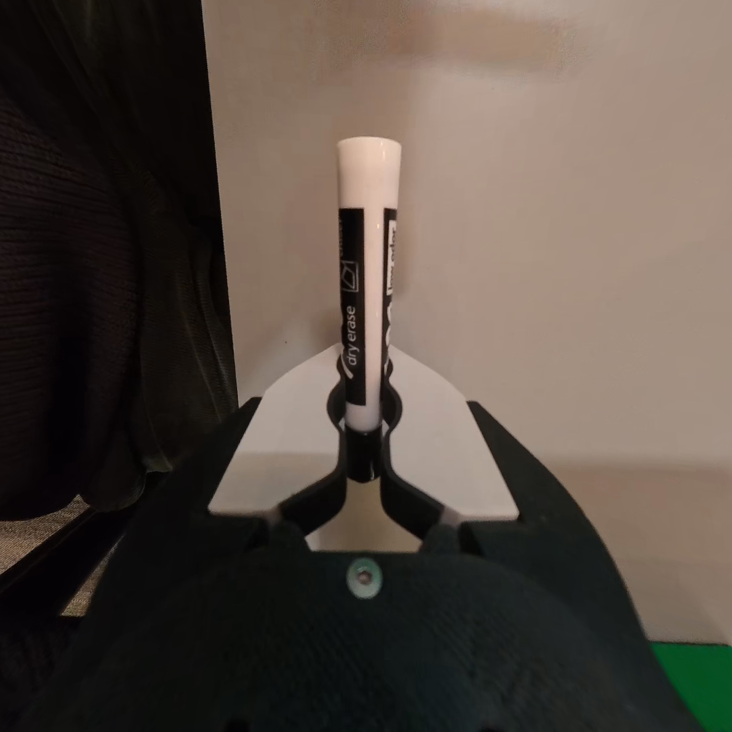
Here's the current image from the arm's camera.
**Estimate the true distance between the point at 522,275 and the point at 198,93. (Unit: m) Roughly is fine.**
0.25m

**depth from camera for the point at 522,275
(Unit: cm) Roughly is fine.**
16cm

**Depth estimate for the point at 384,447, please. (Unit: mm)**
81mm

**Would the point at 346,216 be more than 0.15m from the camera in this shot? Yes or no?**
no

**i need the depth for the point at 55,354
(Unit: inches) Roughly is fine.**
7in

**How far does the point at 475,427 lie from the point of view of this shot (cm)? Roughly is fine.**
9cm

